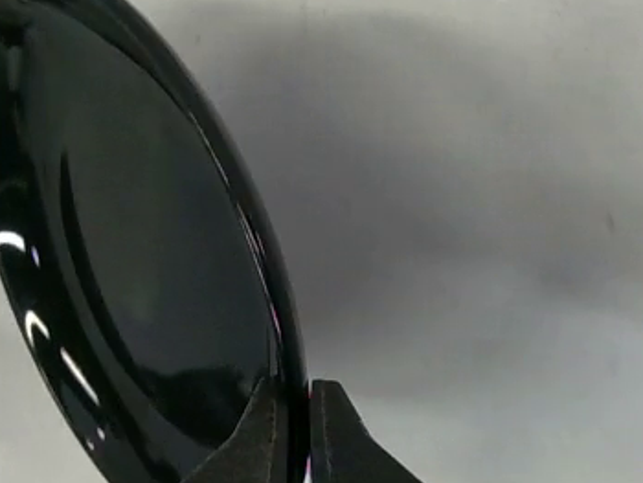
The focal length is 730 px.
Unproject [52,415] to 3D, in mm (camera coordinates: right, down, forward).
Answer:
(-133, 86, 348)

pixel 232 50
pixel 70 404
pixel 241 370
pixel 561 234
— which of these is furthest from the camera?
pixel 232 50

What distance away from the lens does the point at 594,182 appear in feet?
0.63

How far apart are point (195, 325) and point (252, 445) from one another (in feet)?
0.30

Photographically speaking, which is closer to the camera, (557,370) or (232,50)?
(557,370)

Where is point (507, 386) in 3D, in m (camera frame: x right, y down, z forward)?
(0.057, 0.044, 0.218)

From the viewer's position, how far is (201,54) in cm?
25.4

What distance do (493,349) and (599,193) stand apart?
2.21 inches

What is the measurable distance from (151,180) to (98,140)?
21 millimetres

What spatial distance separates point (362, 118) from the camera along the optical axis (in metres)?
0.23

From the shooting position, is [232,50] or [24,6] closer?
[24,6]

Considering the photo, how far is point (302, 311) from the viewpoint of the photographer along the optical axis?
254mm

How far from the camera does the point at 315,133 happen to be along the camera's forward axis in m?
0.24

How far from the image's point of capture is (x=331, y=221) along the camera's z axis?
24.0 centimetres

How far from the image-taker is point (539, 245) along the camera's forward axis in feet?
0.67

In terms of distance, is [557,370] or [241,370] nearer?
[241,370]

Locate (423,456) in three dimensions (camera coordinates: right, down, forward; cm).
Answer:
(3.4, 7.2, 24.0)

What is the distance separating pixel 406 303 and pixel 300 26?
9.4cm

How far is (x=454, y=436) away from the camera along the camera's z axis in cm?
23.2

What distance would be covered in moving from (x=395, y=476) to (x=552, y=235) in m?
0.13

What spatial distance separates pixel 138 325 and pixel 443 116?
0.353ft

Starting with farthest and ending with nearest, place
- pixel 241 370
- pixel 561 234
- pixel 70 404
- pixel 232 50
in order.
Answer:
pixel 232 50, pixel 70 404, pixel 561 234, pixel 241 370

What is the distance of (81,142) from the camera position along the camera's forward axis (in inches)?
7.77
